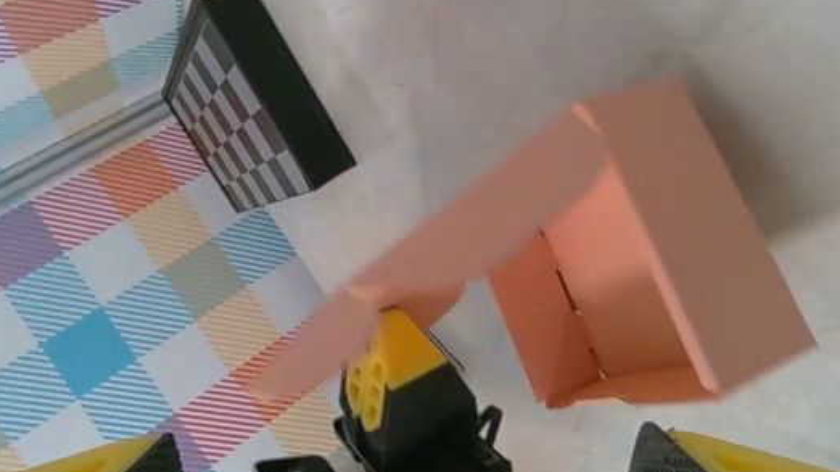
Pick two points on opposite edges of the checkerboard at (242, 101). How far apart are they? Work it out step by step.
Actual size ~ 17.7 cm
Edges: (190, 11), (297, 194)
Size in pixels = sqrt((297 - 190)**2 + (194 - 11)**2) = 212 px
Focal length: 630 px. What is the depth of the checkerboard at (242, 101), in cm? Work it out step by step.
Distance from the camera = focal length * actual size / size in pixels = 630 * 17.7 / 212 = 52.6 cm
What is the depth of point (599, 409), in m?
0.43
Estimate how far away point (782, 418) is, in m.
0.29
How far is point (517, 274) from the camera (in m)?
0.32
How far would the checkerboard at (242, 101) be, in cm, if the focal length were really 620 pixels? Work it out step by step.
Distance from the camera = focal length * actual size / size in pixels = 620 * 17.7 / 212 = 51.8 cm
